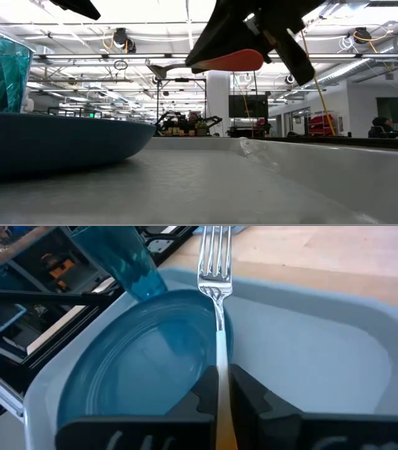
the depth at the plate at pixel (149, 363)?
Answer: 28.3cm
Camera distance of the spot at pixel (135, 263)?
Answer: 32.6cm
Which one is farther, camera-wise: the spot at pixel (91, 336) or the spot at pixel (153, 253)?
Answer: The spot at pixel (153, 253)
